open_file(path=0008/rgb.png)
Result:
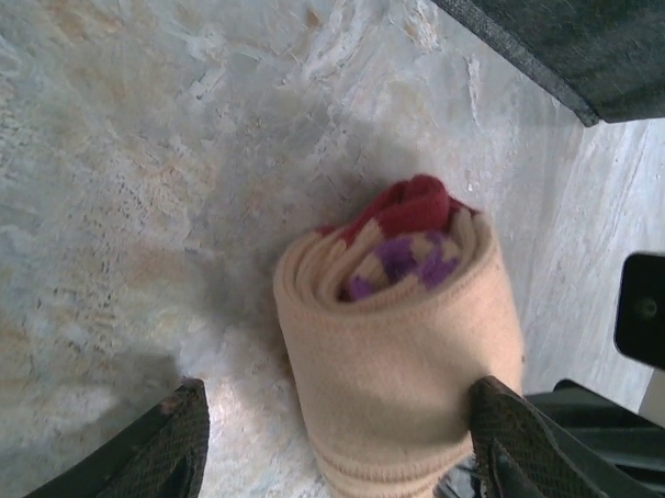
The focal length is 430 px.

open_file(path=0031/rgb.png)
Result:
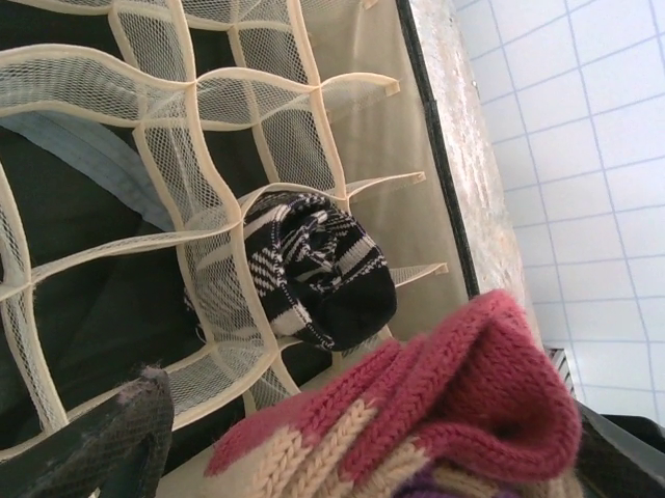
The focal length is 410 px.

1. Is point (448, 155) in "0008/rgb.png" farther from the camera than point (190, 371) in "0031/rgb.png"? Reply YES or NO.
NO
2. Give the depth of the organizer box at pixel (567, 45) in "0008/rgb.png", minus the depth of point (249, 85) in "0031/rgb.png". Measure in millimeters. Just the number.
-52
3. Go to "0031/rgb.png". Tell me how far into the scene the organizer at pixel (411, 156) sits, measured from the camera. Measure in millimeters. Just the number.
282
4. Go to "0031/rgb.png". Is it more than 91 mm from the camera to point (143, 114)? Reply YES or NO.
YES
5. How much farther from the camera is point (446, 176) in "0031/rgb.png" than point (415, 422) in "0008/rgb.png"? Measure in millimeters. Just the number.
184
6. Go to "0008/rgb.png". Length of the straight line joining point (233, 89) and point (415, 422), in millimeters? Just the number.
84
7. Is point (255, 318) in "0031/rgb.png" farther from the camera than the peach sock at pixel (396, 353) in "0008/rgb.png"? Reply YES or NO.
YES
